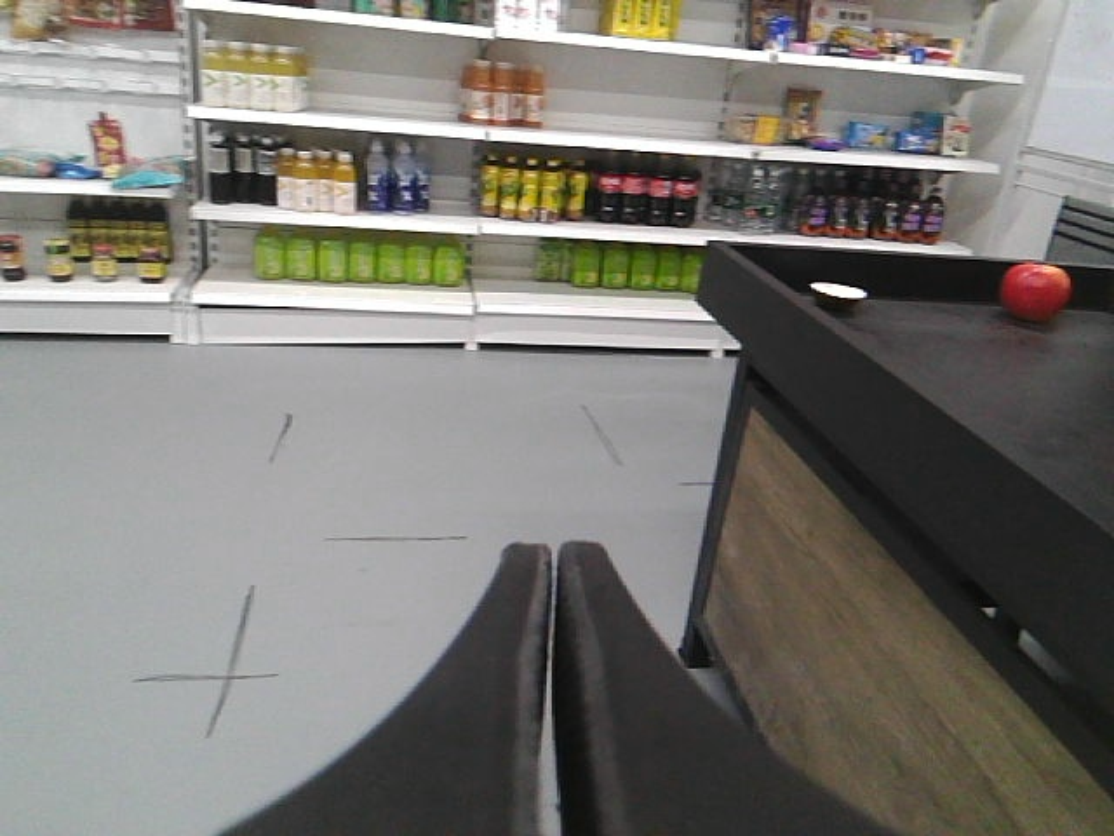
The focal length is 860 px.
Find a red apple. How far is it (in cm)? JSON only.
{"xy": [1034, 291], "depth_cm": 129.9}
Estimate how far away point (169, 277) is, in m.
2.936
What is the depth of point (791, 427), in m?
1.184
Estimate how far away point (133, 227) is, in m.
2.921
